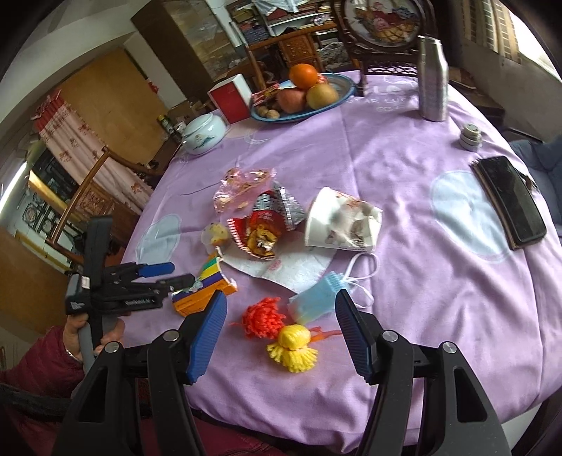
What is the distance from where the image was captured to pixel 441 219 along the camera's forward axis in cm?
23.4

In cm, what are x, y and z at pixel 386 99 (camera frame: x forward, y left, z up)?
(42.0, -26.5, 35.8)

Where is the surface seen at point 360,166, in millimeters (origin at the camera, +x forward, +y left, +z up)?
(332, -130, 122)

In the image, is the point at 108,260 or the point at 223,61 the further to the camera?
the point at 108,260

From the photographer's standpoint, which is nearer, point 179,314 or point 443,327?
point 443,327

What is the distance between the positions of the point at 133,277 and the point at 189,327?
23.7 cm

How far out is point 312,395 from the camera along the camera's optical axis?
0.185m

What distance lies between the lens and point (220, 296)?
0.118 metres

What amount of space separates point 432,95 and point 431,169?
0.194 metres

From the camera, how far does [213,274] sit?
0.275m

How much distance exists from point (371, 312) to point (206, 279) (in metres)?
0.213

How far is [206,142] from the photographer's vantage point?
0.534 m

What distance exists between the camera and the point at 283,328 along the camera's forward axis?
21.0 cm

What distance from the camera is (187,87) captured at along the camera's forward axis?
1.842 metres

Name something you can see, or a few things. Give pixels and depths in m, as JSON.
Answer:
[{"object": "yellow pompom", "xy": [295, 347], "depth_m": 0.201}, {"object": "striped carton", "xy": [207, 284], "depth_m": 0.276}, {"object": "red pompom", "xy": [262, 317], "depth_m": 0.218}, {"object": "purple tablecloth", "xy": [404, 165], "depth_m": 0.300}, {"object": "blue face mask", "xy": [316, 298], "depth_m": 0.217}]

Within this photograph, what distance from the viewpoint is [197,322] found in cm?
9.1

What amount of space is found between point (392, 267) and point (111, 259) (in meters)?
3.640

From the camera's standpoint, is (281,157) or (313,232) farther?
(281,157)
